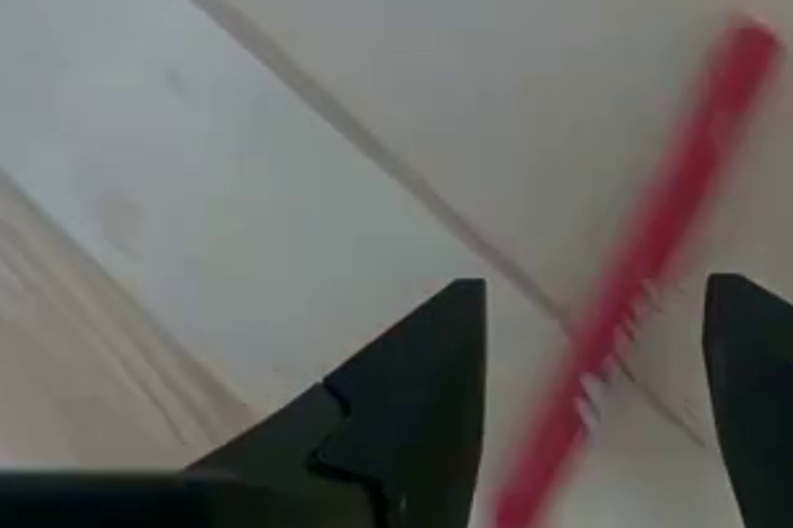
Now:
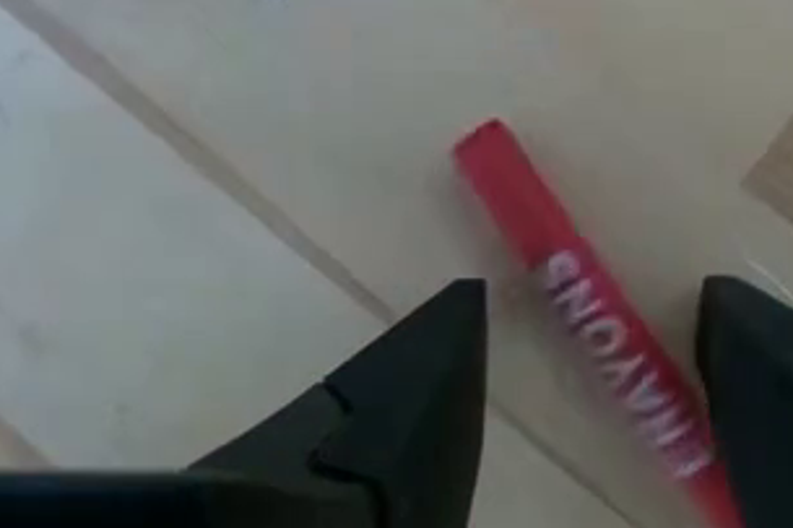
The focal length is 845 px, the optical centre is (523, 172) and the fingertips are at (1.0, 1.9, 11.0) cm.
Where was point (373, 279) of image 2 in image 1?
[499, 239]
